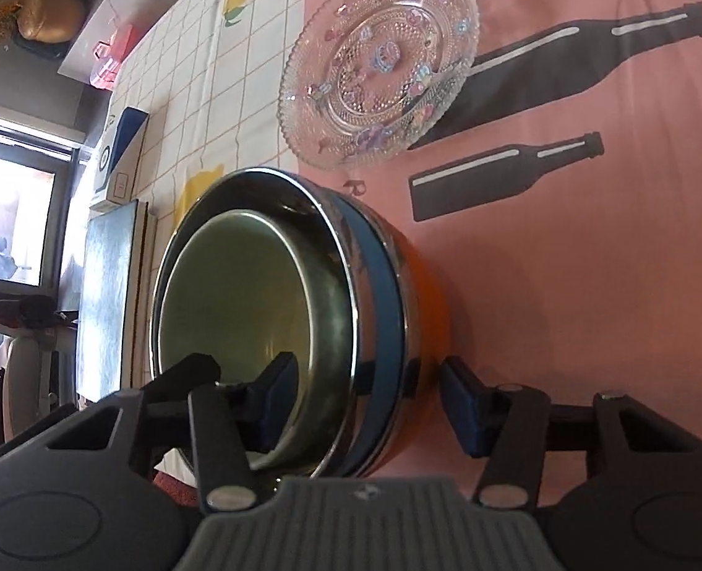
Seen from the camera, which is farther off, the surface at <297, 28> or the surface at <62, 278>?
Answer: The surface at <62, 278>.
Can you tell how far the surface at <625, 154> is from the camera? [centimetres]
Answer: About 16.0 centimetres.
Where along the depth axis is the surface at <567, 346>, counting from the camera? [centimetres]
Answer: About 16.9 centimetres.
How far away from the viewer does the surface at <248, 137> sit? [centimetres]
Answer: About 32.8 centimetres.
Camera-to-surface at <125, 137> range? [centimetres]
Answer: About 45.7 centimetres.
